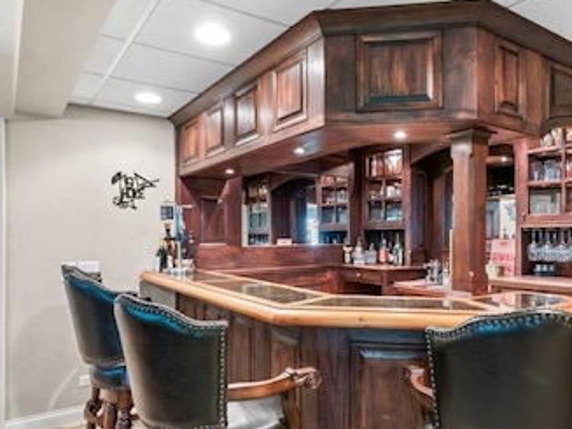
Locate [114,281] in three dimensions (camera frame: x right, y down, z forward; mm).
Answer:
(-1375, 559, 4095)

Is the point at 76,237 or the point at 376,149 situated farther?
the point at 376,149

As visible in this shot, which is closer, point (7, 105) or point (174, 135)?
point (7, 105)

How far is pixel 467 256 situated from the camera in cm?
240

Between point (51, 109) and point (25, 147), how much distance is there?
1.28ft

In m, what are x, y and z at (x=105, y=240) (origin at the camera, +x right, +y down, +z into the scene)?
(-1.42, 0.23, 4.06)

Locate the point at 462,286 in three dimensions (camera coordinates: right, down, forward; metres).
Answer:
(0.94, 0.38, 2.40)

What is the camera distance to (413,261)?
472cm

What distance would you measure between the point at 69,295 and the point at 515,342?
2213 millimetres

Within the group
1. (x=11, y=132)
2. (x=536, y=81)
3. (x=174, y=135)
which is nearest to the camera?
(x=536, y=81)

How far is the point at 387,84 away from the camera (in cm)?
229

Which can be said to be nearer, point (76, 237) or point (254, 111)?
point (254, 111)

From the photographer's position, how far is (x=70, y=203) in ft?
12.9

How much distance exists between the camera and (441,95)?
7.26 ft

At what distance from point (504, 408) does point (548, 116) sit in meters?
1.87

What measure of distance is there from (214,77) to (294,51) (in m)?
0.92

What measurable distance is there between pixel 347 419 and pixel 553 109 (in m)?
1.97

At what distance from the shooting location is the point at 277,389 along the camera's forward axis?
1583 millimetres

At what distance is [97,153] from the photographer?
4.06 meters

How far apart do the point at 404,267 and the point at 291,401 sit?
3.13 m

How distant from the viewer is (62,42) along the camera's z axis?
2472 millimetres

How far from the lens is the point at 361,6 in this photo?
2.25 metres

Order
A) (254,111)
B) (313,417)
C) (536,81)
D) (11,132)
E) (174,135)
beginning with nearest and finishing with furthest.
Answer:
(313,417) < (536,81) < (254,111) < (11,132) < (174,135)
